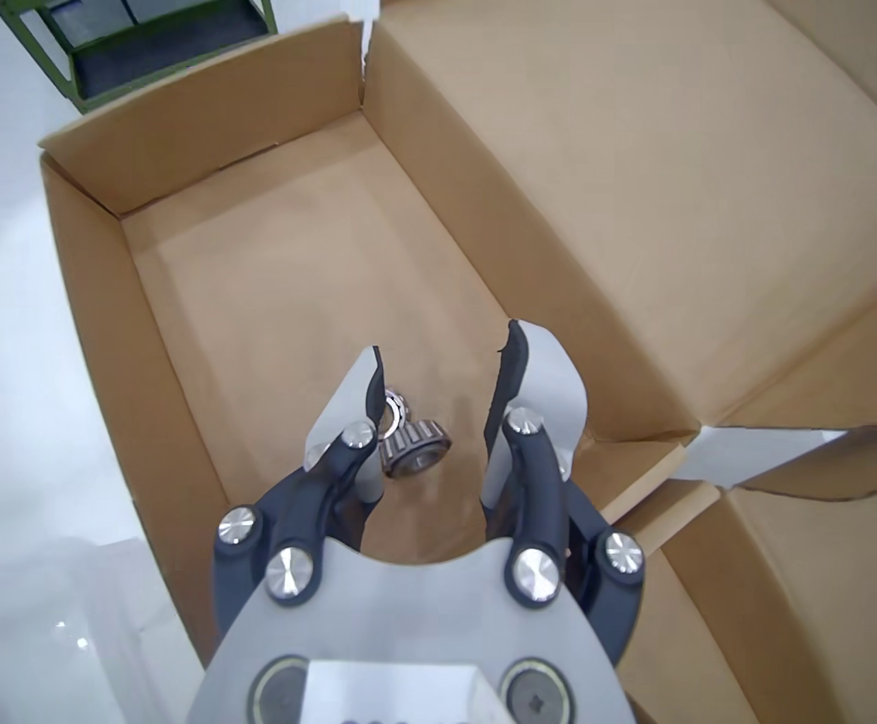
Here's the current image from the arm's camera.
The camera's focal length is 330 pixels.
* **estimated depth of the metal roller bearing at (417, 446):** 15.5 cm
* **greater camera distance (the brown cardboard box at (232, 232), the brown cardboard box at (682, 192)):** the brown cardboard box at (232, 232)
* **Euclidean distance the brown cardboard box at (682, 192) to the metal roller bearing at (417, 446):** 17.4 cm
